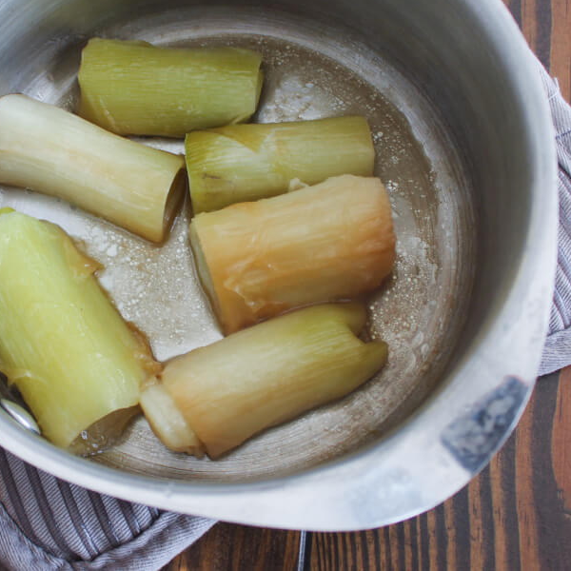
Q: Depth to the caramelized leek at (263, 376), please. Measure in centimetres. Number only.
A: 30.4
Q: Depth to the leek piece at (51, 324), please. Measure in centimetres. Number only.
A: 30.6
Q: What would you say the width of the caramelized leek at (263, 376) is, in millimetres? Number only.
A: 31
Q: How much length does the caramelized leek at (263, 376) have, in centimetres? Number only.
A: 7.7
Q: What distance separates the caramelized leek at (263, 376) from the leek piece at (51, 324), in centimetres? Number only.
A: 6.8
